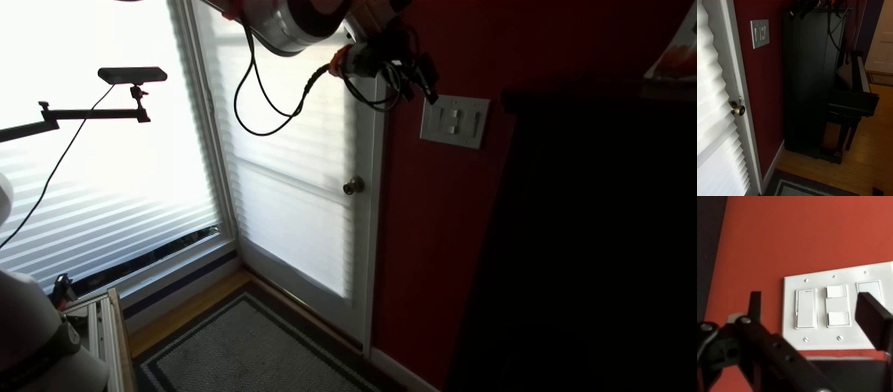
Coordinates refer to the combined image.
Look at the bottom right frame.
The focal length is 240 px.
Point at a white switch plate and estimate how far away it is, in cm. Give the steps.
Location: (821, 336)
Endpoints: (836, 269), (847, 349)
Size in the image = √((847 − 836)² + (349 − 269)²) = 81 px
Physical size ≈ 12.1 cm
Distance from the camera = focal length × physical size / size in the image = 240 × 12.1 / 81 = 35.9 cm
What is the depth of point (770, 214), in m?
0.472
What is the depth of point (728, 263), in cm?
45.5
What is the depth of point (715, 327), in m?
0.116
